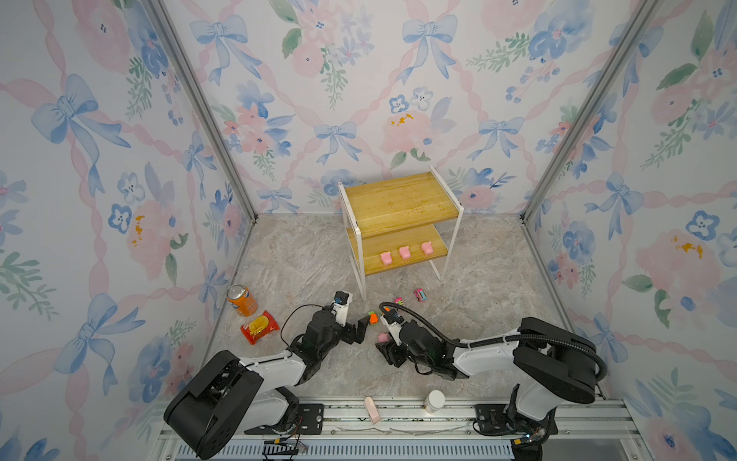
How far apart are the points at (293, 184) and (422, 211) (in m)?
0.596
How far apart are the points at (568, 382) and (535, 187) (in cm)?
90.3
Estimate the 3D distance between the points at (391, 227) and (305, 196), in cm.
57.6
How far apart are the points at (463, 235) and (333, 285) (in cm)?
55.7
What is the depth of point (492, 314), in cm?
95.0
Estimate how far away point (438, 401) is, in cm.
71.6
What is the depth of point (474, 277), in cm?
103.6
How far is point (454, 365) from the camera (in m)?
0.629
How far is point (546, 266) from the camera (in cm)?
112.6
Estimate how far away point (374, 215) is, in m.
0.770
